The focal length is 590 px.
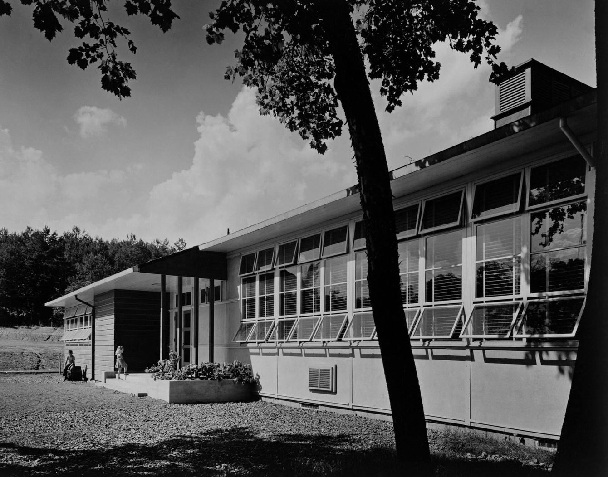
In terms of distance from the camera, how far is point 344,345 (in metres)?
11.1

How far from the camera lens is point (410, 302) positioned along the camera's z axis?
9.88 meters

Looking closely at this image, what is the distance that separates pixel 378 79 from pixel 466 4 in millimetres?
2017

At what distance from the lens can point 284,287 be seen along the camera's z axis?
532 inches

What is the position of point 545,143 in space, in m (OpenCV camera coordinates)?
(3.12, -1.22, 7.63)

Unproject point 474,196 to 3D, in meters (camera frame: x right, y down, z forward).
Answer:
(2.55, -0.63, 8.83)

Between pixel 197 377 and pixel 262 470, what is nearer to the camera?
pixel 262 470

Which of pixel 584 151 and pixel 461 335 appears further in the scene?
pixel 461 335

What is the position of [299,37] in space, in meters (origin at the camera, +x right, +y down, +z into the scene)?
(-0.07, -2.92, 8.56)

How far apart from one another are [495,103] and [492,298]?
5.24 m

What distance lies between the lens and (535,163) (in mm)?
7897

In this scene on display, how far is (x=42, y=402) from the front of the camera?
44.5ft

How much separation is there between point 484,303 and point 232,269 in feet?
28.9

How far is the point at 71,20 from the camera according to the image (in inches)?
261

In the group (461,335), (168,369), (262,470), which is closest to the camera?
(262,470)

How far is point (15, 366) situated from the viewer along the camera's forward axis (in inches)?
1181

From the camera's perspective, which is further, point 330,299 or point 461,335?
point 330,299

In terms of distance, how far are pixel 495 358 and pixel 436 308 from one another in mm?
1451

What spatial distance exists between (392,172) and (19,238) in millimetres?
51816

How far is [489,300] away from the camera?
833 centimetres

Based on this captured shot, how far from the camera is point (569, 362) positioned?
279 inches

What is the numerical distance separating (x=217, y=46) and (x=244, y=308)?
8.18 m

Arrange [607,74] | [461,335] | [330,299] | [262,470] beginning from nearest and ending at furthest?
[607,74]
[262,470]
[461,335]
[330,299]
